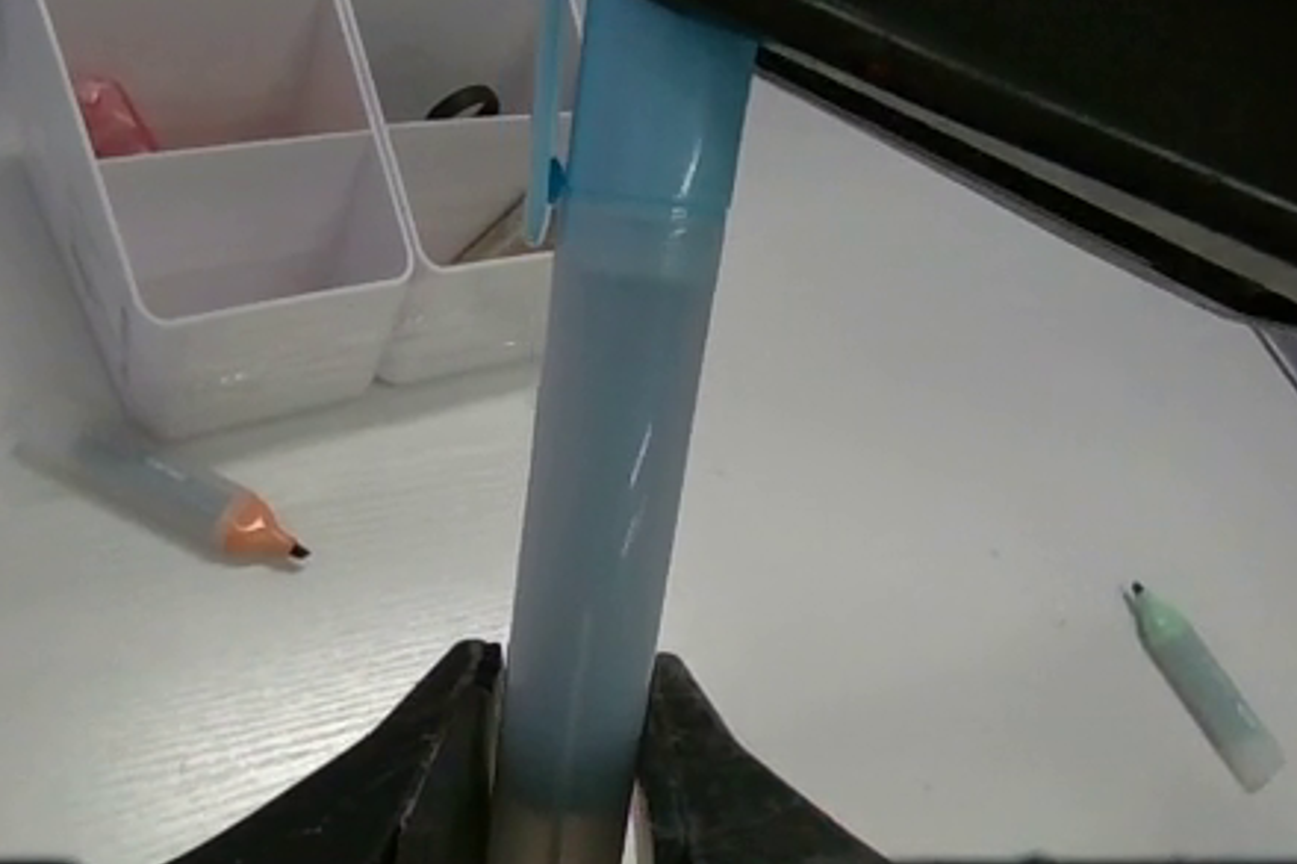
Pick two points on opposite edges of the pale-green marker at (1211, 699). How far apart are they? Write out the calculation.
Real span ≈ 10.5 cm
Edges: (1129, 585), (1269, 778)
Span in the image = √((1269 - 1129)² + (778 - 585)²) = 238 px
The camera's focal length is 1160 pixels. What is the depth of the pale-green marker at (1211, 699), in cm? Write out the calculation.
Depth = focal length · real span / span in the image = 1160 · 10.5 / 238 = 51.2 cm
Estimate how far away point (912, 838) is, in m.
0.441
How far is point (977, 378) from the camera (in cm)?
59.0
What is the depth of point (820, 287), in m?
0.579
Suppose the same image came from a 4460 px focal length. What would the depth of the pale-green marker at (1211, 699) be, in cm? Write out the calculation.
Depth = focal length · real span / span in the image = 4460 · 10.5 / 238 = 196.8 cm
